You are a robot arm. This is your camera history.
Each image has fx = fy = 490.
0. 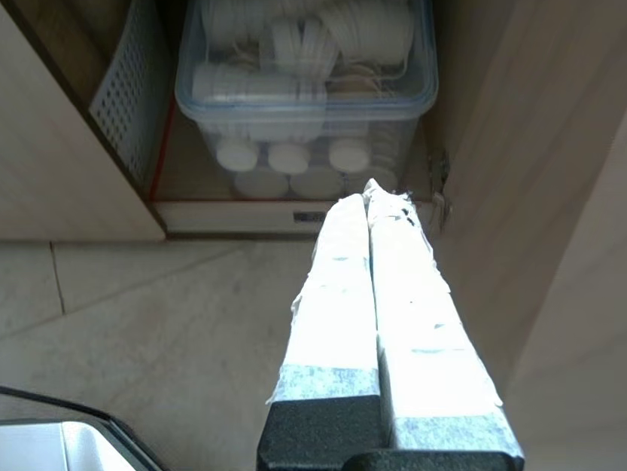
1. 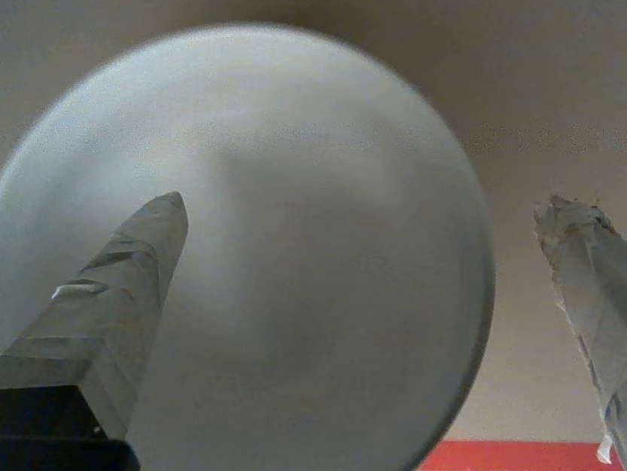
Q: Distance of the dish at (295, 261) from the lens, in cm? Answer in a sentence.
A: The camera sees the dish at (295, 261) at a depth of 16.0 centimeters.
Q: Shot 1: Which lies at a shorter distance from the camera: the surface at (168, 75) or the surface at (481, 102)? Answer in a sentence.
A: Comparing how far the surface at (168, 75) and the surface at (481, 102) are from the camera, the nearer is the surface at (168, 75).
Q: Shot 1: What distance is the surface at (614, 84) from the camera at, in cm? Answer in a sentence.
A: Relative to the camera, the surface at (614, 84) sits at a depth of 17.2 centimeters.
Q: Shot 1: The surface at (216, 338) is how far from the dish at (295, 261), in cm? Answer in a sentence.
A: The surface at (216, 338) lies at a distance from the dish at (295, 261) of about 3.5 centimeters.
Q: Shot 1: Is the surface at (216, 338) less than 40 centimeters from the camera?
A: Yes.
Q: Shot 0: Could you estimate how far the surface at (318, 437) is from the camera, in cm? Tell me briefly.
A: The surface at (318, 437) is at a depth of 6.9 centimeters.
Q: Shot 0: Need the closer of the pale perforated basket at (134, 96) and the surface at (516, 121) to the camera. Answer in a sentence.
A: Between the pale perforated basket at (134, 96) and the surface at (516, 121), the one that comes first in depth is the surface at (516, 121).
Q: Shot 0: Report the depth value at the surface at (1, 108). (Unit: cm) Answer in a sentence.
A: The surface at (1, 108) has a depth from the camera of 47.3 centimeters.
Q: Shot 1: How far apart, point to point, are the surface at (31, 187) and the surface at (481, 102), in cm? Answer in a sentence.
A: The actual distance between the surface at (31, 187) and the surface at (481, 102) is close to 14.7 centimeters.
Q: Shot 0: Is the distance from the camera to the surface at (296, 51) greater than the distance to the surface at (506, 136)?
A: Yes.
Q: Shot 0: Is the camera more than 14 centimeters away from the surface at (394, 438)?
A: No.
